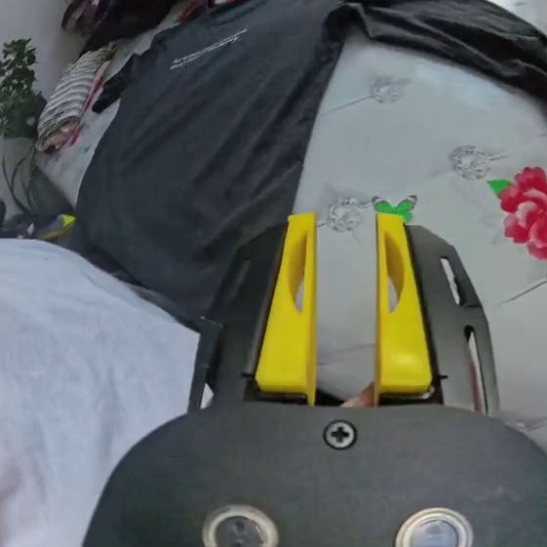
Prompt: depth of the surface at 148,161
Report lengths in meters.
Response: 0.540 meters

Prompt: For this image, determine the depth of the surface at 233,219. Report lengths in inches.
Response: 15.6 inches

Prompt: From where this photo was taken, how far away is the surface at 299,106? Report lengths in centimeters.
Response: 35.4 centimeters

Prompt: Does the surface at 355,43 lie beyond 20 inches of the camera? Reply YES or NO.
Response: NO

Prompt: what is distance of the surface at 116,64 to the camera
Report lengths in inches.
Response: 35.3 inches

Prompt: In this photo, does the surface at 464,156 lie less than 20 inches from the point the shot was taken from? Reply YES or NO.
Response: YES

